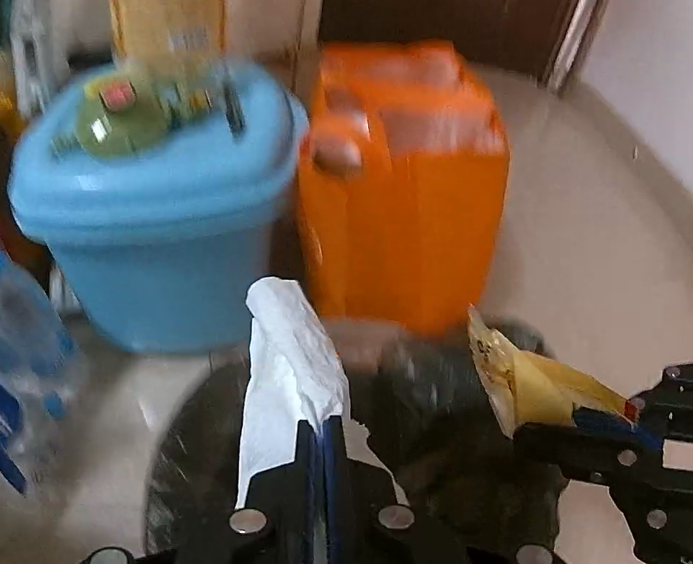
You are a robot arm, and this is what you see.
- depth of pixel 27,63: 33.0 centimetres
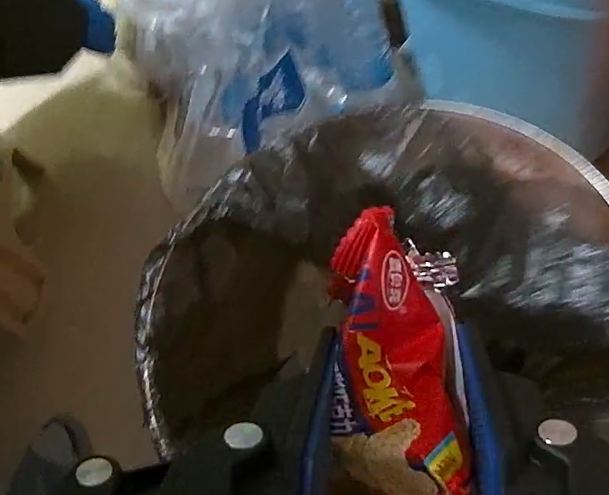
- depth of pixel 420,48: 43.9 centimetres
